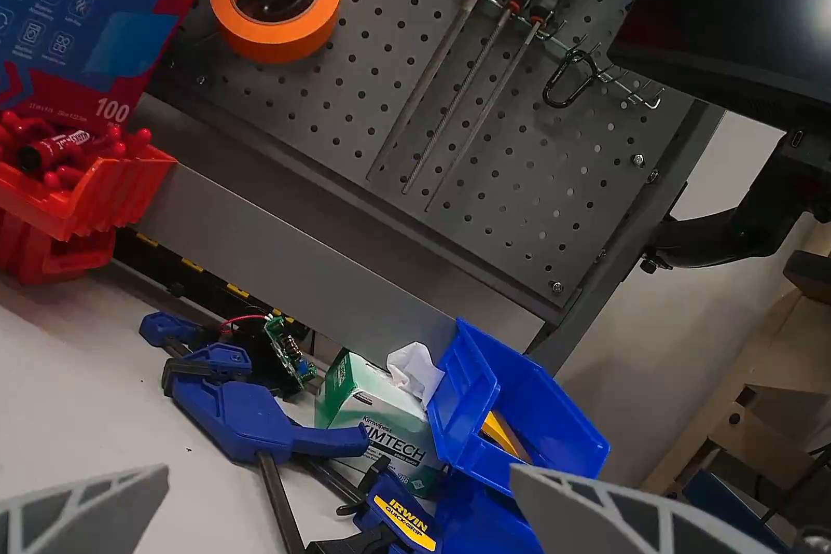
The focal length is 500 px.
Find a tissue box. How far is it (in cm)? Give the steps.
Position in the image: (356, 396)
Edge pixels: (355, 469), (404, 391)
Size in pixels = √((404 - 355)² + (469 - 391)²) = 92 px
True size ≈ 8.5 cm
Distance = focal length × true size / size in pixels = 500 × 8.5 / 92 = 46.2 cm
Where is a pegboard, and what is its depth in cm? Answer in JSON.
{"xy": [531, 206], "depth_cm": 50.0}
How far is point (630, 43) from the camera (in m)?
0.303
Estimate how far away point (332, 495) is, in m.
0.408
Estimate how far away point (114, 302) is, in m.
0.514
